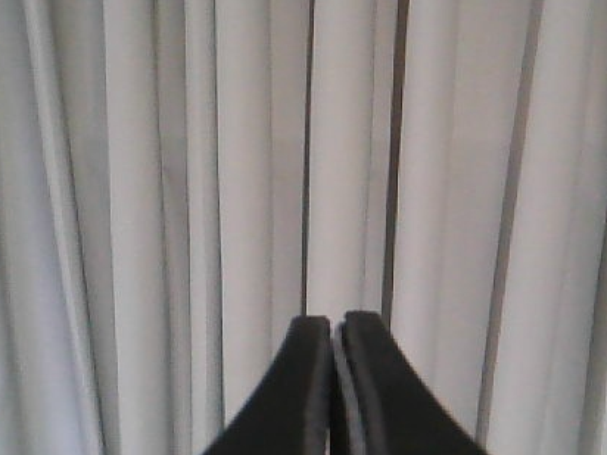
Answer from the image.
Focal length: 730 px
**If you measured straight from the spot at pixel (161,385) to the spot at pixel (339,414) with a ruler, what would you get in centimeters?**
93.4

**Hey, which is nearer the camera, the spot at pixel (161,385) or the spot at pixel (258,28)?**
spot at pixel (258,28)

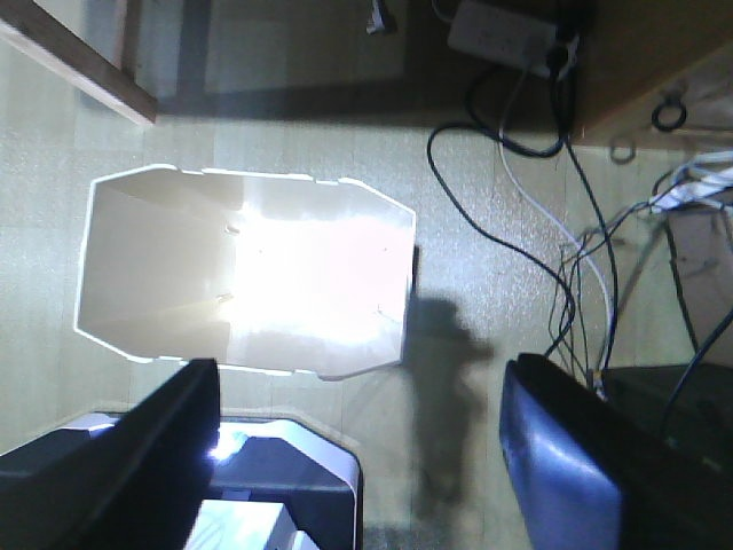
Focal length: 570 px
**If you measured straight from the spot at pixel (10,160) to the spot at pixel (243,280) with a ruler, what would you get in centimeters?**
49.3

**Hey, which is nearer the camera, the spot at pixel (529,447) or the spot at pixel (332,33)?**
spot at pixel (529,447)

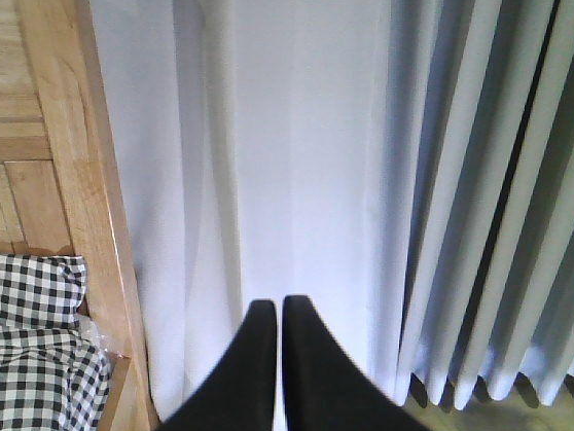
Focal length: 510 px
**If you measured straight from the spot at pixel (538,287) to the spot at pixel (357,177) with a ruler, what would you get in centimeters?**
53.6

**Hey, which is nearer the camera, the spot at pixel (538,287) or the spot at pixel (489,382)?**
spot at pixel (538,287)

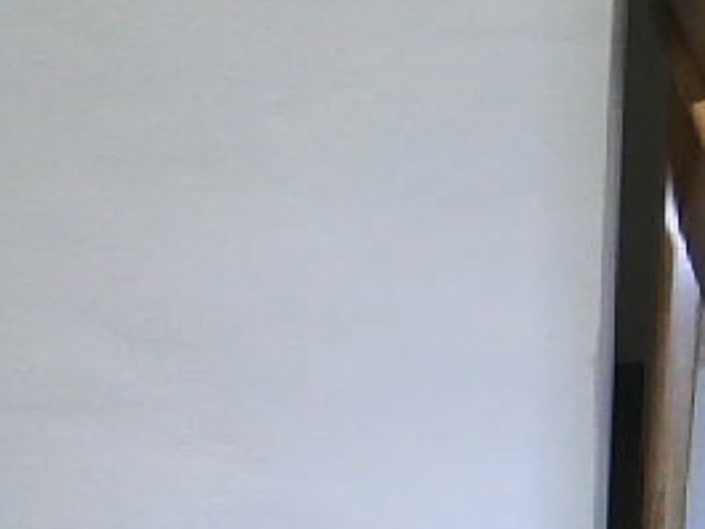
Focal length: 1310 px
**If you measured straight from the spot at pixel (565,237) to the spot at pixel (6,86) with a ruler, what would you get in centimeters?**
34.8

